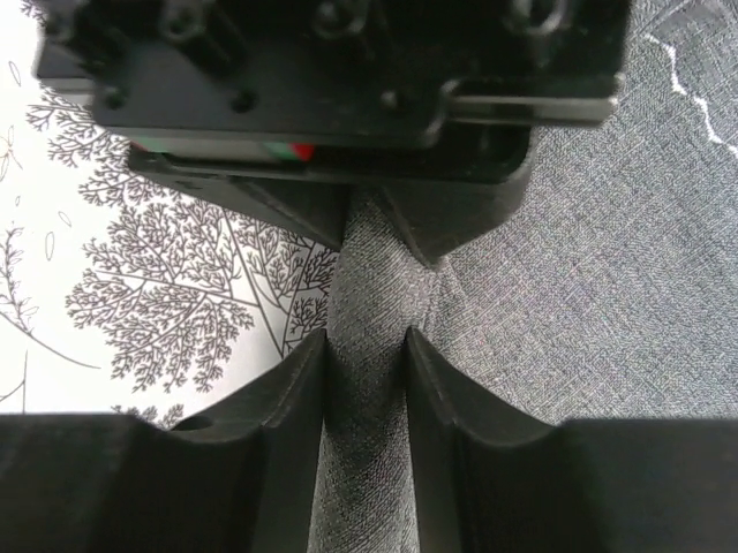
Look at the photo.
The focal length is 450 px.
What's the distance from my viewpoint to point (328, 409)?
Around 13.8 centimetres.
Estimate the camera's range to point (490, 426).
Around 7.3 centimetres.
Need the farther of point (588, 380) and point (106, 308) from the camera.
Point (588, 380).
What's the camera depth reading for point (649, 40)?
Around 16.3 centimetres.
How far away from the viewer does point (217, 176) sit?
Around 8.0 centimetres.
